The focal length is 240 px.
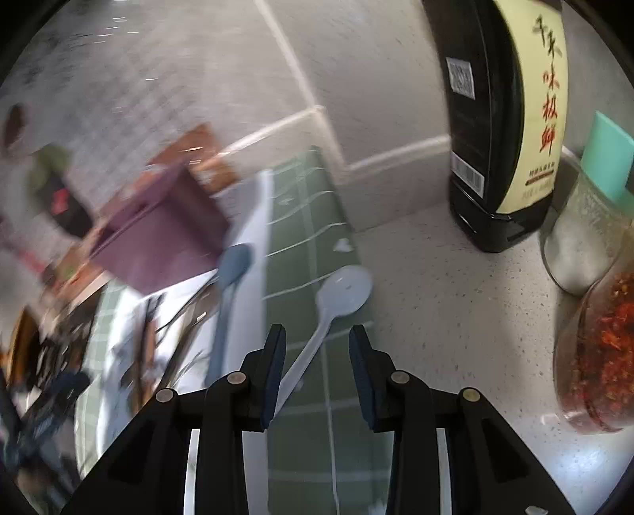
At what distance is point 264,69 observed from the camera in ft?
0.790

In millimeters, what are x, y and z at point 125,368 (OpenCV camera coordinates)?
(-250, 129, 226)

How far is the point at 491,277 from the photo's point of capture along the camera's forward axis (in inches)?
5.61

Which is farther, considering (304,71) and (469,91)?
(304,71)

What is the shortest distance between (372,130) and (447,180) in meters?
0.078

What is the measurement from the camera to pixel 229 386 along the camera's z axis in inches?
2.76

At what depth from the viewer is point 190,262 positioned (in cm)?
24.2

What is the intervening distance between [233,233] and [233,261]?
0.064 metres

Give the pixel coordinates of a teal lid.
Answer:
(606,157)

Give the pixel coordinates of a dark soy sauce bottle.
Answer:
[507,119]

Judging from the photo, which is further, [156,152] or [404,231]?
[156,152]

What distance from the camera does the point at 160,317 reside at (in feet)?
0.815

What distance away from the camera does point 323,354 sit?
0.156 meters

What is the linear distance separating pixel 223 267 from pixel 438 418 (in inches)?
8.86

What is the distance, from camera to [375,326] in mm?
152

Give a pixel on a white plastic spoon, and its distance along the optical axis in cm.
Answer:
(340,292), 17.3 cm

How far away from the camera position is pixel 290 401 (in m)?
0.146

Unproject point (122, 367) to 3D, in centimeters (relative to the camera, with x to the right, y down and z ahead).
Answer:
(-26.2, 13.2, 23.0)

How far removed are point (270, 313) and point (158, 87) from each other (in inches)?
13.84

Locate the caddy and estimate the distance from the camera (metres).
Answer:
(158,237), 0.206 metres

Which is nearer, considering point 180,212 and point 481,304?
point 481,304
